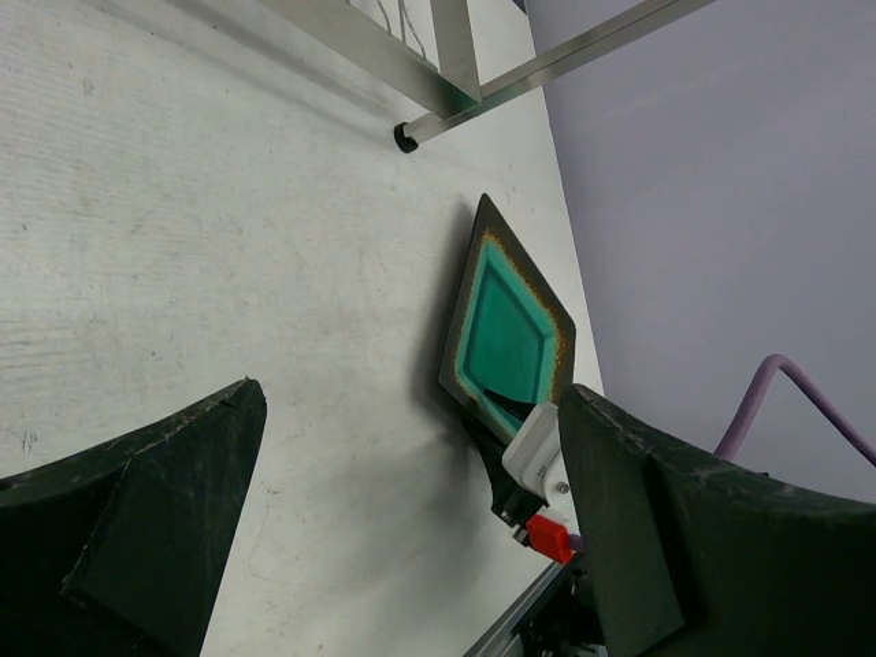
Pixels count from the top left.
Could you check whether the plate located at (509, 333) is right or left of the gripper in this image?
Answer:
right
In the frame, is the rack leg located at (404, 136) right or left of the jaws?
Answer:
left
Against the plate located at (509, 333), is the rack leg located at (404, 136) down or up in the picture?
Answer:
up
